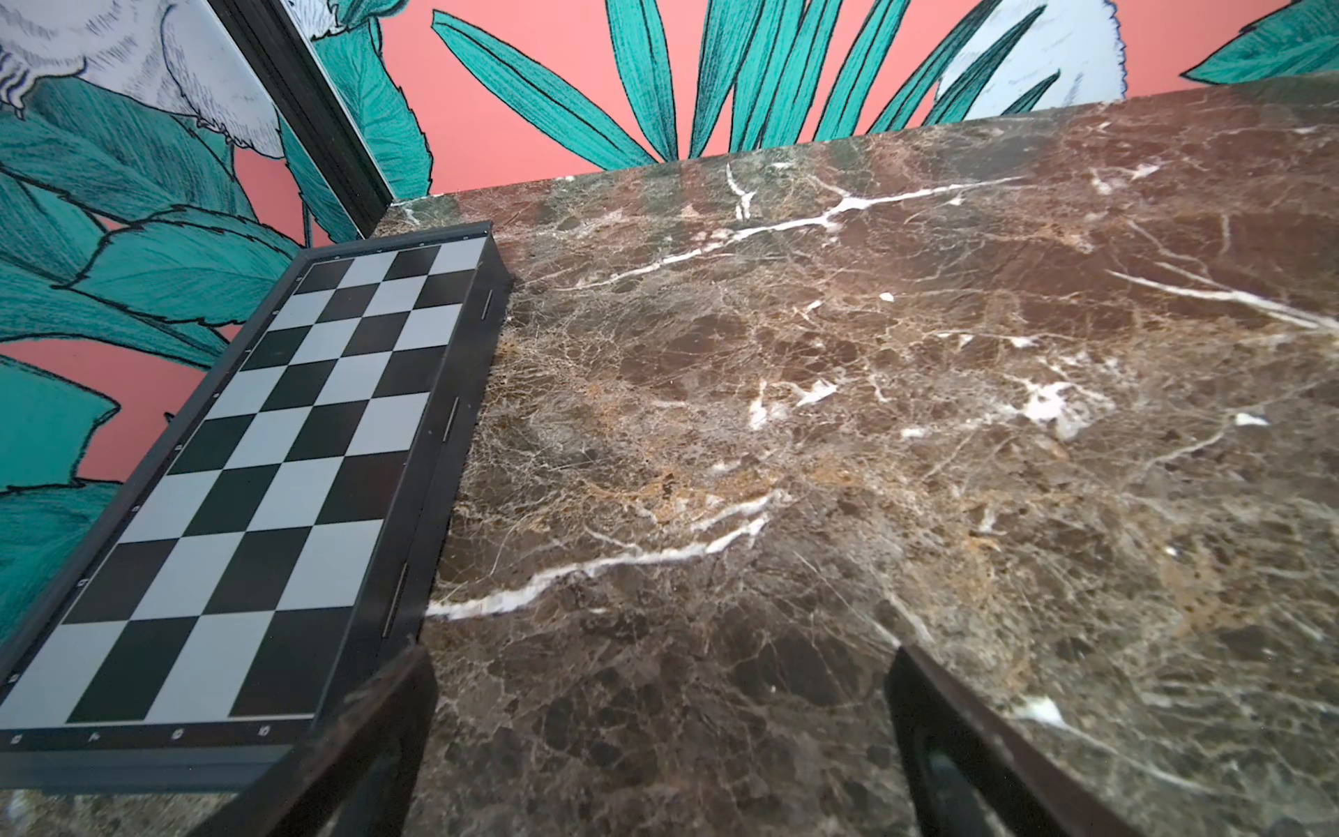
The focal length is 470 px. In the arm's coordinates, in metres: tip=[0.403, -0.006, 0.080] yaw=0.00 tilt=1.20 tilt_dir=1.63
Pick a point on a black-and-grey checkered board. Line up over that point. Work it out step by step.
Black-and-grey checkered board: pixel (254, 471)
Going straight down, the gripper lands at: (692, 734)
Gap right in the image ≈ -0.166 m
Gap up in the image ≈ 0.081 m
Image right, in the arm's axes = (cos(yaw), sin(yaw)) = (cos(0.00), sin(0.00)) = (1.000, 0.000)
Image up, in the arm's axes = (-sin(yaw), cos(yaw)) = (0.000, 1.000)
Move = gap right * image right + gap up * image up = -0.166 * (1.000, 0.000) + 0.081 * (0.000, 1.000) = (-0.166, 0.081) m
New position = tip + move = (0.403, -0.006) + (-0.166, 0.081) = (0.237, 0.075) m
Length of the move = sqrt((-0.166)^2 + 0.081^2) = 0.185 m
Lined up before moving (within 0.02 m)? 0.185 >= 0.02, so no
